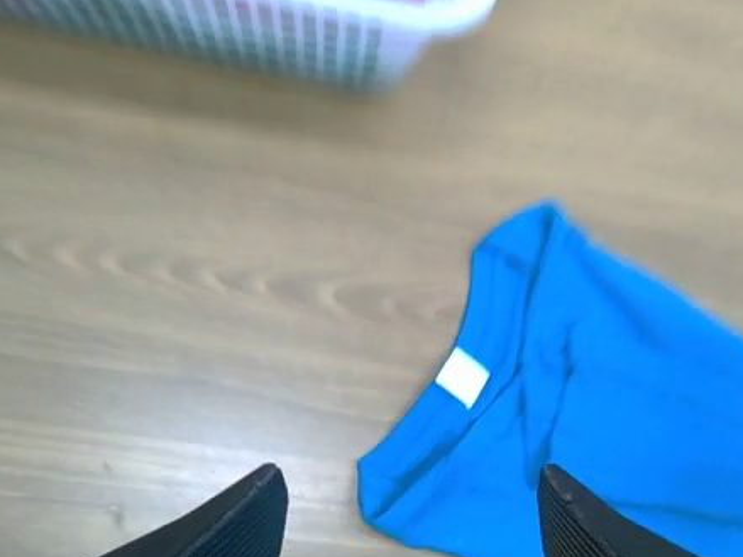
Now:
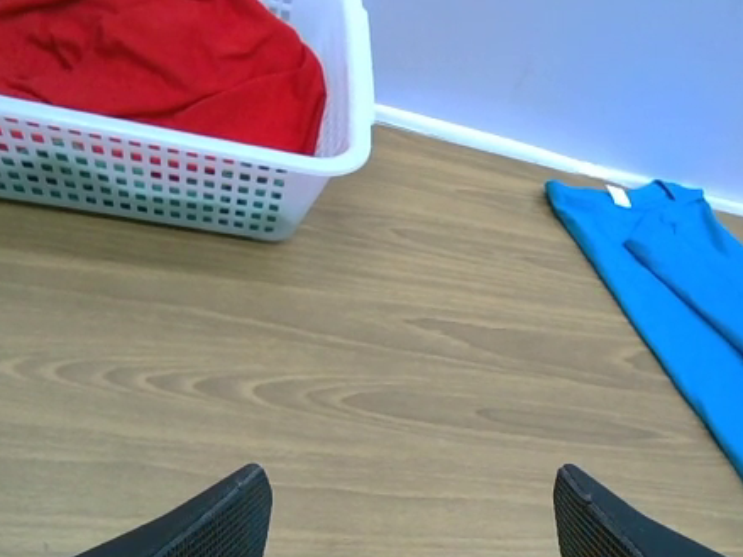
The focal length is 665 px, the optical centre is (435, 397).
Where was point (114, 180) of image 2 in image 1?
[174, 16]
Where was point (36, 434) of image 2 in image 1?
[95, 337]
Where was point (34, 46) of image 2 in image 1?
out of view
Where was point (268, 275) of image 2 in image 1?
[363, 139]
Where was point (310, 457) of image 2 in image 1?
[390, 383]
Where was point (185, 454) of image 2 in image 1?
[251, 371]
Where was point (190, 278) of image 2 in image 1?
[270, 142]
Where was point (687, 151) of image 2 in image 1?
out of view
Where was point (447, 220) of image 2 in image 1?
[599, 62]
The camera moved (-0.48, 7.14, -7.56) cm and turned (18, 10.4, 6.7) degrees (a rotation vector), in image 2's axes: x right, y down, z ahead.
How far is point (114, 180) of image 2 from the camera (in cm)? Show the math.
Same point in image 1: (174, 16)
Lens distortion: small
Without the rotation = (174, 16) rotated by (-18, -10.4, -6.7) degrees = (31, 274)
Parallax in y = 274 - 180 = 94 px
Pixels from centre = 274 - 397 = -123 px
Depth = (focal length · move down - pixels from centre · move ahead) / parallax = (665 · 7.14 - (-123) · (-7.56)) / 94 = (4748.1 - 929.88) / 94 = 3818.22 / 94 = 40.6 cm
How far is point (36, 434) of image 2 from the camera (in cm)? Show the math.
Same point in image 1: (95, 337)
Lens distortion: small
Without the rotation = (95, 337) rotated by (-18, -10.4, -6.7) degrees = (-83, 610)
Parallax in y = 610 - 434 = 176 px
Pixels from centre = 610 - 397 = 213 px
Depth = (focal length · move down - pixels from centre · move ahead) / parallax = (665 · 7.14 - 213 · (-7.56)) / 176 = (4748.1 - (-1610.28)) / 176 = 6358.38 / 176 = 36.1 cm
